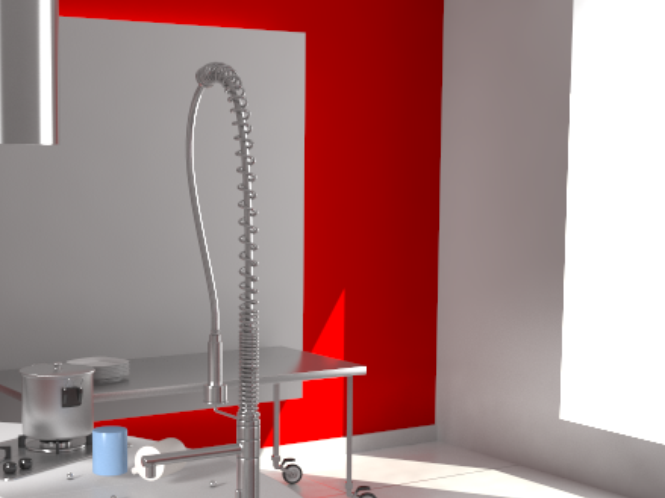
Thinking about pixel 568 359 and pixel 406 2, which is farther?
pixel 406 2

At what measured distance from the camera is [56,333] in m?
5.95

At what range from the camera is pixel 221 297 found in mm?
6412

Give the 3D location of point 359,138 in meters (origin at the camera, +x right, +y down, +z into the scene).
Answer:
(0.14, -0.58, 7.17)

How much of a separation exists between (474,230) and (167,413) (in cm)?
194

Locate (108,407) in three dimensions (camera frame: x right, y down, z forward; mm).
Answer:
(-1025, 728, 6110)

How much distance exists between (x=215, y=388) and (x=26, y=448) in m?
1.15

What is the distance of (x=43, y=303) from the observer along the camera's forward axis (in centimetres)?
590

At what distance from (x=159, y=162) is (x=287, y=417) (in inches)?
64.2

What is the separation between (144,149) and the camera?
6131 mm

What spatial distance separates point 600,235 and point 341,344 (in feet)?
4.85

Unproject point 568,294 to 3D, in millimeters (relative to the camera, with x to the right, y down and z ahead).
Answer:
(1184, 229, 6733)

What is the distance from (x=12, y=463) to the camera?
3.12 metres

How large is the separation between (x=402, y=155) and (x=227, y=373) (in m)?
2.07

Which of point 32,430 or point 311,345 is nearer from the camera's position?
point 32,430

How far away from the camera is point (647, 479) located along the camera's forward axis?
629 cm

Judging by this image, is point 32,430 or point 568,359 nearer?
point 32,430

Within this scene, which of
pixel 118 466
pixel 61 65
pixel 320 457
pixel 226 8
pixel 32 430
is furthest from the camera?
pixel 320 457

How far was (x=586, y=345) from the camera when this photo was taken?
6.83 metres

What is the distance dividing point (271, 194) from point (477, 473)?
1.78m

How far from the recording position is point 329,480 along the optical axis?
665cm

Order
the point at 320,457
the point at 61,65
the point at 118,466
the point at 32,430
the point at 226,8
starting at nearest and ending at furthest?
1. the point at 118,466
2. the point at 32,430
3. the point at 61,65
4. the point at 226,8
5. the point at 320,457

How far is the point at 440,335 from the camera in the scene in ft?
24.7
